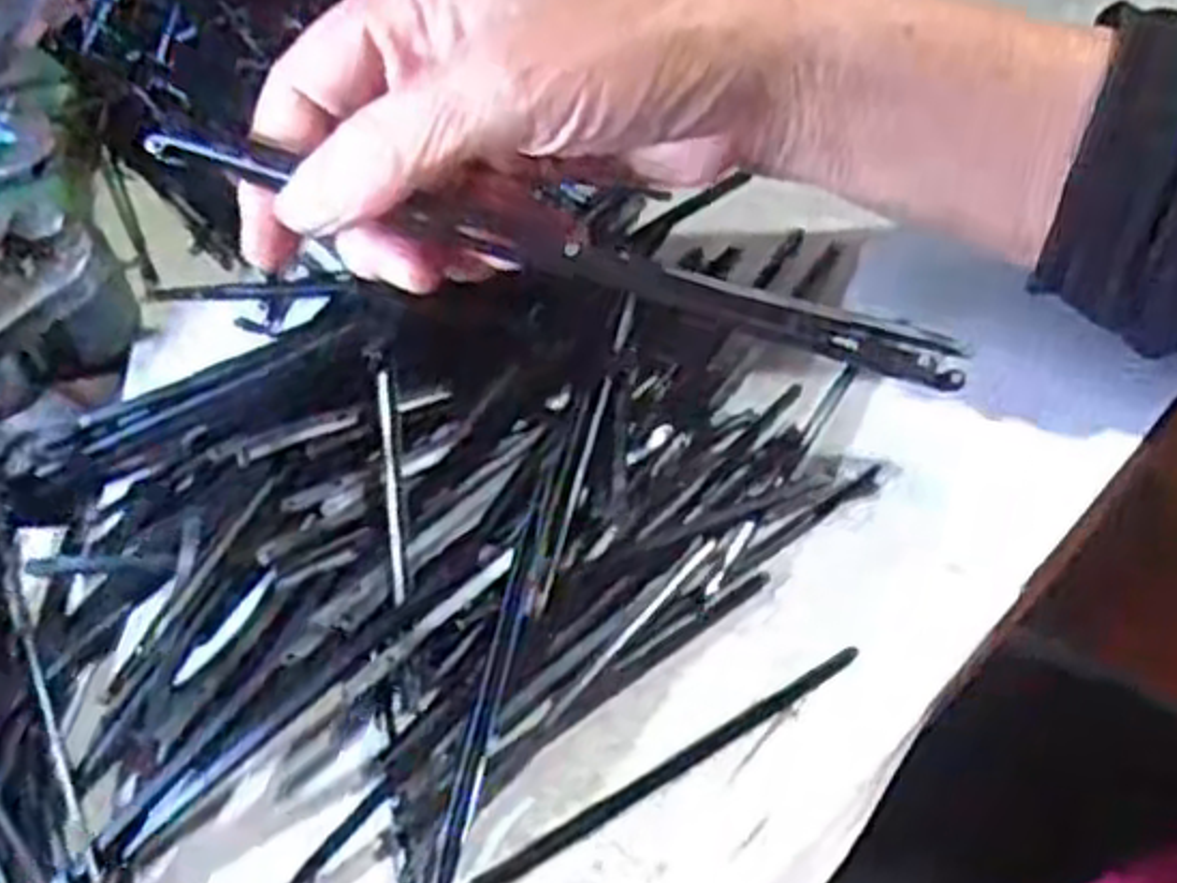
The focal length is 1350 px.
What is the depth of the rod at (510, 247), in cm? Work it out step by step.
Opposite edges: (154, 135), (966, 374)
Physical size ≈ 19.3 cm
Size in the image = √((966 - 154)² + (374 - 135)²) = 846 px
Distance = focal length · physical size / size in the image = 1350 · 19.3 / 846 = 30.8 cm
